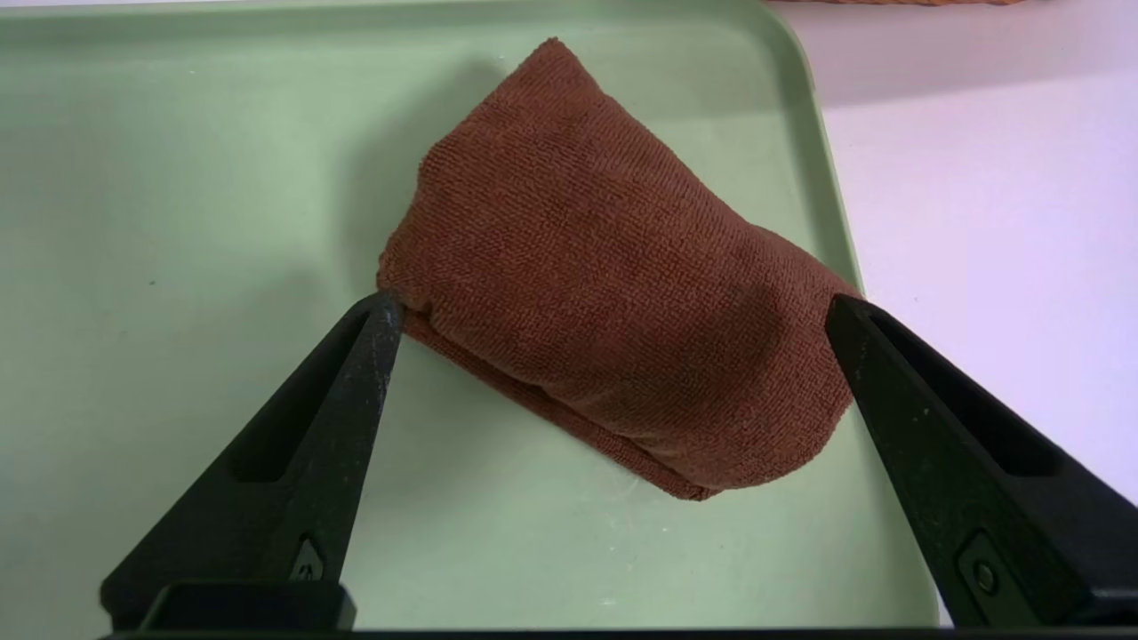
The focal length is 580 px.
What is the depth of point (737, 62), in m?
0.220
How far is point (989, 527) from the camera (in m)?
0.075
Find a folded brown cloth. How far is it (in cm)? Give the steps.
Pixel: (614, 312)
Edges: (434, 145), (809, 461)
Size in the image = √((809 − 434)² + (461 − 145)²) = 490 px
Physical size ≈ 12.3 cm
Depth = focal length × physical size / size in the image = 580 × 12.3 / 490 = 14.6 cm
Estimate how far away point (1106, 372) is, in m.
0.266
